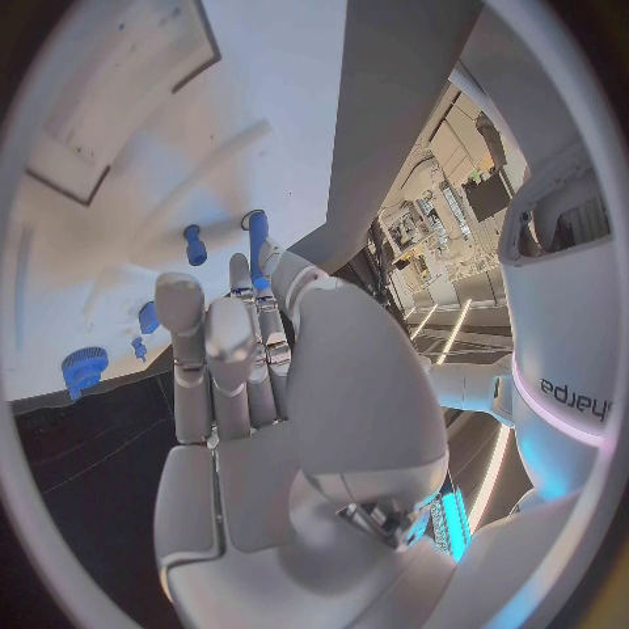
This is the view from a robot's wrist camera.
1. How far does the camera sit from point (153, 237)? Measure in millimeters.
Roughly 86 mm.
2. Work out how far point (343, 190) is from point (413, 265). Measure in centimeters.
Estimated: 311.8 cm.
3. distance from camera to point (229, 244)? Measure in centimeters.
Depth: 15.1 cm.
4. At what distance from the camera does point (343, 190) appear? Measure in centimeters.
20.0 cm from the camera.
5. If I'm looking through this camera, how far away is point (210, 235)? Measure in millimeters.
It's about 123 mm away.
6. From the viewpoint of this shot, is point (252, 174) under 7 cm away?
no
